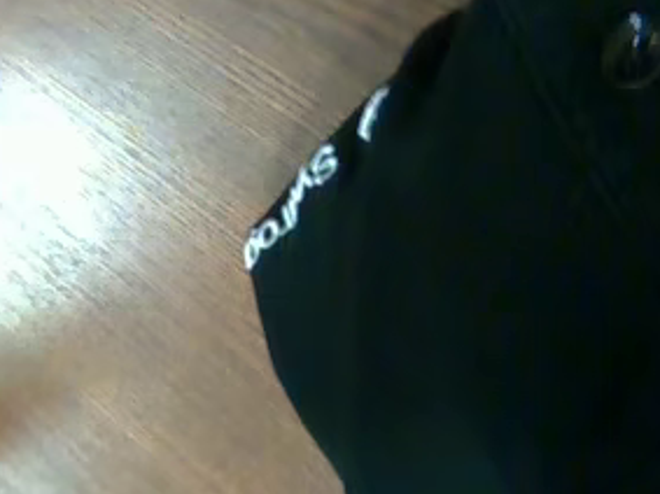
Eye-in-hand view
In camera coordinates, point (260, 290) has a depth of 21.4 cm.
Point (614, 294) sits 15.0 cm from the camera.
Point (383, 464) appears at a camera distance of 19.0 cm.
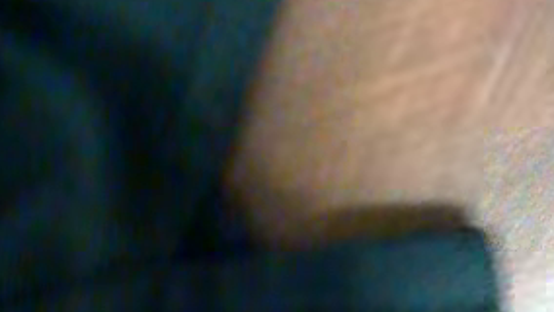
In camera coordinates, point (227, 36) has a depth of 9.5 cm.
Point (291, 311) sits 9.6 cm from the camera.
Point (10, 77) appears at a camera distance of 9.8 cm.
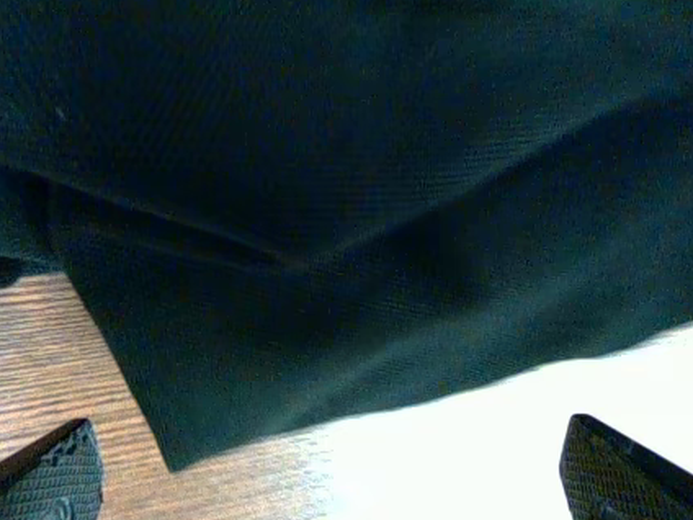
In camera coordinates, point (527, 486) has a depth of 18.4 cm.
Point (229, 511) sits 14.5 cm from the camera.
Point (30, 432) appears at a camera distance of 11.9 cm.
